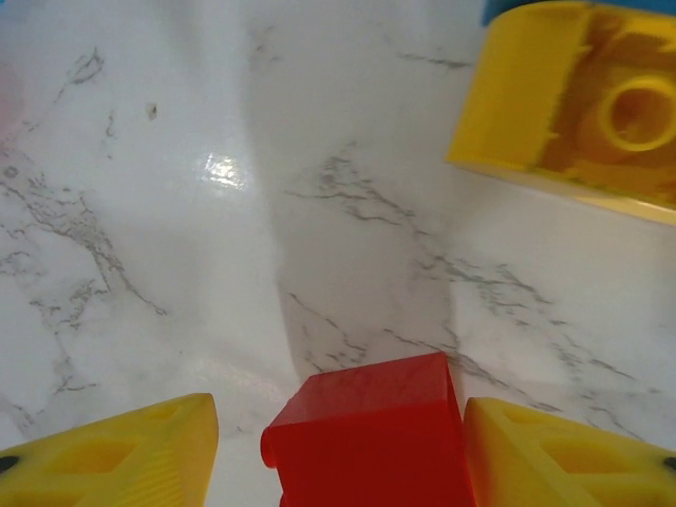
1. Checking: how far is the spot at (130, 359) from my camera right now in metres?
approx. 0.132 metres
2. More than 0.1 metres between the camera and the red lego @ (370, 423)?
nope
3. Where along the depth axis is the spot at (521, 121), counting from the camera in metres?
approx. 0.080 metres
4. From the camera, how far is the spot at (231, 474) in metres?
approx. 0.127 metres
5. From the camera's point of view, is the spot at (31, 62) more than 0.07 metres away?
yep
